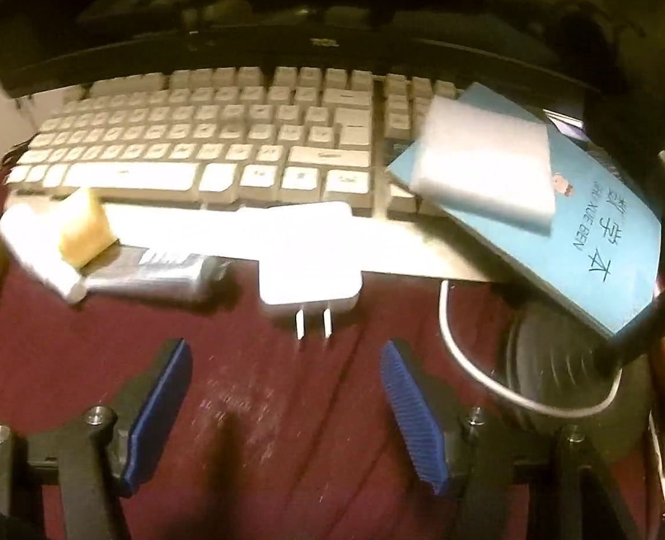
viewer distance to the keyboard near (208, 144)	207 millimetres.
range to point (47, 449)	57 millimetres.
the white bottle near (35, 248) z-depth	162 millimetres.
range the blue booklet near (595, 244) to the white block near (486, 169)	78 millimetres.
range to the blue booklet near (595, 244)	163 millimetres.
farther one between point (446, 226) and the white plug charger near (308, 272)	Point (446, 226).
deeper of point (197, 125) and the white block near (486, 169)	Point (197, 125).
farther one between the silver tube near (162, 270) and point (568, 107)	Point (568, 107).
